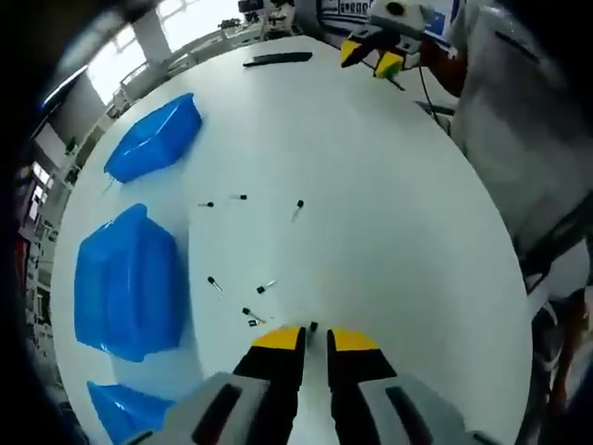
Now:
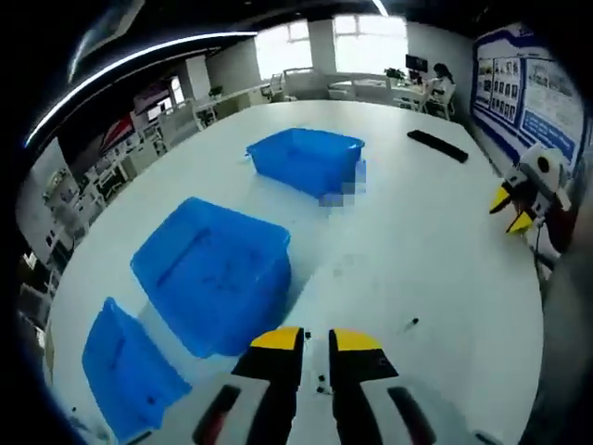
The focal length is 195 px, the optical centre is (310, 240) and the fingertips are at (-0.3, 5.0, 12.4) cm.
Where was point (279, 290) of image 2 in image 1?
[169, 257]
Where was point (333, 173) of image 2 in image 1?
[177, 137]
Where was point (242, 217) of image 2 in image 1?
[114, 223]
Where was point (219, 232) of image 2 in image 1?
[112, 252]
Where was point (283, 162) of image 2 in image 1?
[134, 158]
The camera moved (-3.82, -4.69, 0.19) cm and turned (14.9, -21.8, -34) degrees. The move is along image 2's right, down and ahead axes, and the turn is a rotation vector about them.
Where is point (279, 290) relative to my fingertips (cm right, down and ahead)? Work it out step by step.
Same point in image 1: (169, 257)
Lens distortion: too large to triangulate
Depth by eye ≈ 17.4 cm
Right of the camera ≈ -2.9 cm
Down from the camera ≈ 4.6 cm
Offset = (right, down, depth) - fingertips = (-2.9, 4.6, 17.4) - (-0.3, 5.0, 12.4) = (-2.6, -0.4, 5.0) cm
Is that point where the fingertips would close? no
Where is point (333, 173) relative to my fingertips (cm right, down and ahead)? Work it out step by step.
Same point in image 1: (177, 137)
Lens distortion: too large to triangulate
Depth by eye ≈ 25.2 cm
Right of the camera ≈ 3.0 cm
Down from the camera ≈ -9.0 cm
Offset = (right, down, depth) - fingertips = (3.0, -9.0, 25.2) - (-0.3, 5.0, 12.4) = (3.3, -14.0, 12.8) cm
Is that point where the fingertips would close? no
